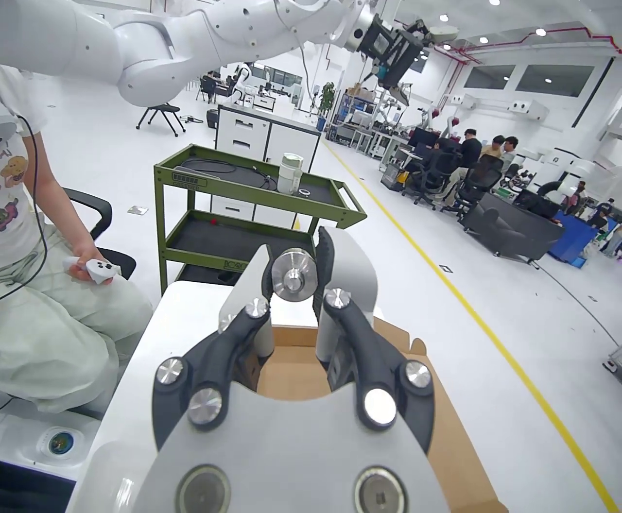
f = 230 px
**Question:** Is the box at pixel (292, 360) at a shallower depth than the spot at pixel (237, 236)? Yes or no?
**Answer:** Yes

**Question:** When you look at this picture and think about how far things are from the camera, which would you say is nearer, the spot at pixel (128, 172) or the spot at pixel (106, 196)?
**Answer:** The spot at pixel (106, 196)

**Question:** The spot at pixel (502, 259) — depth?
**Answer:** About 289.6 cm

**Question:** From the camera, how far is the spot at pixel (484, 409)?
**Answer:** About 111.2 cm

**Question:** Distance of the spot at pixel (278, 336) from the lens?
**Answer:** About 50.2 cm

**Question:** Can you tell how far the spot at pixel (83, 269) is from the camera?
**Answer:** About 54.8 cm

**Question:** What is the Euclidean distance between the spot at pixel (278, 336) and the box at pixel (292, 360)?
**Answer:** About 6.1 cm

**Question:** Taking depth into account, what's the distance between the spot at pixel (237, 236) and the spot at pixel (128, 172)?
**Answer:** About 180.1 cm

